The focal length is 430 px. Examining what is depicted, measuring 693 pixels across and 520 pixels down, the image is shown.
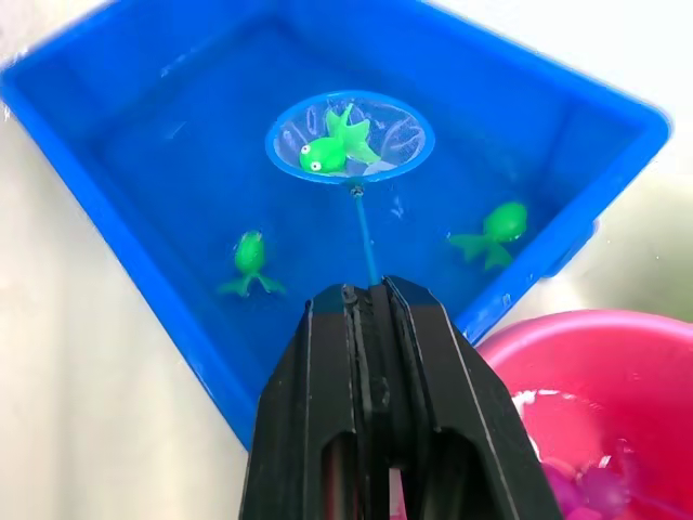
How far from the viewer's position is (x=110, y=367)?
0.227 metres

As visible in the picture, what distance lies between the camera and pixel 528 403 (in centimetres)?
17.1

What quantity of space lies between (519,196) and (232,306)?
15.8cm

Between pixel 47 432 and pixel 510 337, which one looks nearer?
pixel 510 337

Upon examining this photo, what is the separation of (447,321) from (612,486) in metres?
0.144

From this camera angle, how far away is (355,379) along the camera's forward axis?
6.2 cm

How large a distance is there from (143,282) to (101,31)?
18.5 centimetres

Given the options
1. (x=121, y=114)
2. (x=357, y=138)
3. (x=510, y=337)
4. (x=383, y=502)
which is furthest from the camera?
(x=121, y=114)

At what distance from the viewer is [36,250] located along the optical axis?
270mm

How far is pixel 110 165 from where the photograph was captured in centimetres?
26.6

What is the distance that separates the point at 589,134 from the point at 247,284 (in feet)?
0.573

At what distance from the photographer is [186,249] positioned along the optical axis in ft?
0.741

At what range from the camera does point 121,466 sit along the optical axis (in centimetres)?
20.4

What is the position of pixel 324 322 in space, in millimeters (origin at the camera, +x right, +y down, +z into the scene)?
(-4, 10, 69)

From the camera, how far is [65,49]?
24.2 cm

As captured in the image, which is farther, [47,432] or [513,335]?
[47,432]

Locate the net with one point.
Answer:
[351, 135]

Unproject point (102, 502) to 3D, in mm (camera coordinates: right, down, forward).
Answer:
(-116, 116, 198)
